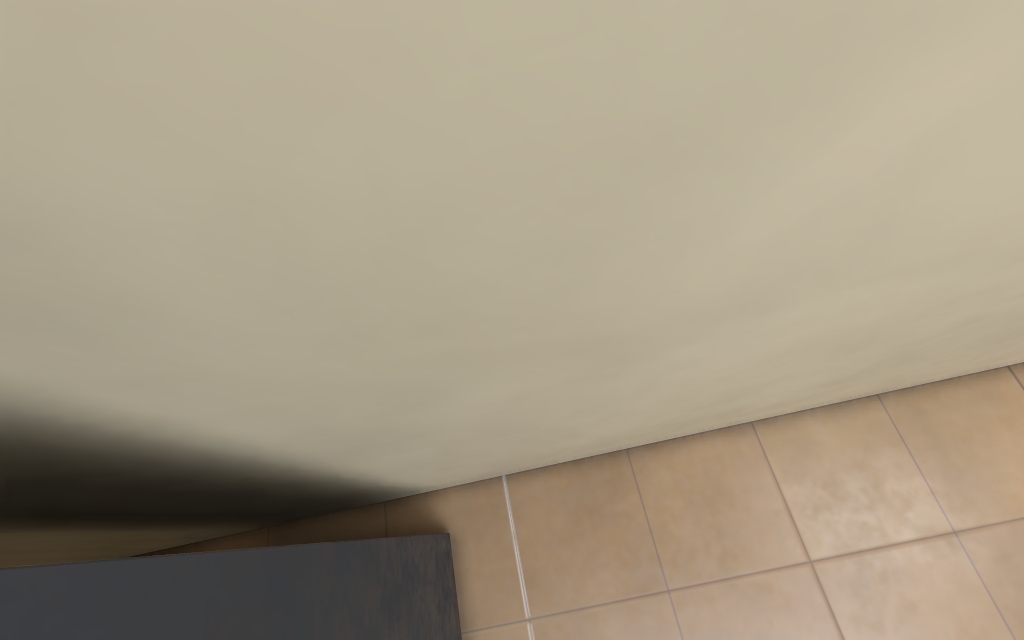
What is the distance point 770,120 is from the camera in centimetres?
19.0

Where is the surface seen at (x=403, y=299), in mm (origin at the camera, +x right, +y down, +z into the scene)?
(-64, -12, 263)

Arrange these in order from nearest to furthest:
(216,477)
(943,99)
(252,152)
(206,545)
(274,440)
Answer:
(252,152)
(943,99)
(274,440)
(216,477)
(206,545)

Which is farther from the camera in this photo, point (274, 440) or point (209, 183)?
point (274, 440)

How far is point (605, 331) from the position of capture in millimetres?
370

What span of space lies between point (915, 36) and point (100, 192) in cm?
30.1

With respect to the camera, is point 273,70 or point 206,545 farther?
point 206,545

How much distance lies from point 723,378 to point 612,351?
27.2 cm

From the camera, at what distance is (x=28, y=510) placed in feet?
1.745

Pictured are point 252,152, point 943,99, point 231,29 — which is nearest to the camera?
point 231,29

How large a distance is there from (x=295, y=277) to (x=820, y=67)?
0.244 m

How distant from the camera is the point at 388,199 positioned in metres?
0.188

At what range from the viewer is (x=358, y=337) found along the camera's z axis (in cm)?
29.6

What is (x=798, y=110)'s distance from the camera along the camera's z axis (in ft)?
0.615

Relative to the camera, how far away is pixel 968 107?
0.206 m

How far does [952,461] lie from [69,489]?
1526 mm

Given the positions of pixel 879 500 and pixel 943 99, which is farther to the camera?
pixel 879 500

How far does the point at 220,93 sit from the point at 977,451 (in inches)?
56.40

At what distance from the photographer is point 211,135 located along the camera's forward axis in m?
0.147

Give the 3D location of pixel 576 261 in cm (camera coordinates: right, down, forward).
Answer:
(3.8, -3.4, 26.2)

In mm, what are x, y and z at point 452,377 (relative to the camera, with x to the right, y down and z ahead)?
(-53, 51, 399)

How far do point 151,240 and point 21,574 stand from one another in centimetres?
20.8

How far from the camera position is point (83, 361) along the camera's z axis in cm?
25.7
